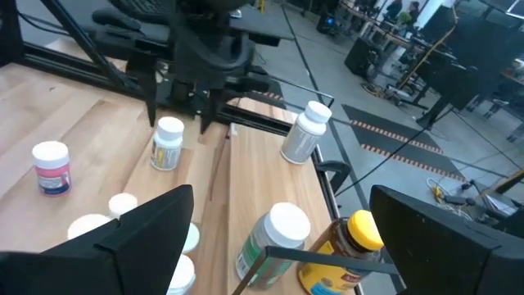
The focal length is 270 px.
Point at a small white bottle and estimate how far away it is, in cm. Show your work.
Position in the image: (308, 129)
Edges: (288, 161), (323, 105)
Span in the image = √((323 - 288)² + (161 - 105)²) = 66 px
True span ≈ 14.1 cm
Depth = focal length × true span / span in the image = 270 × 14.1 / 66 = 57.7 cm
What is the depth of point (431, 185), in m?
2.67
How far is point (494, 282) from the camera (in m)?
0.06
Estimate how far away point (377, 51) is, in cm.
445.5
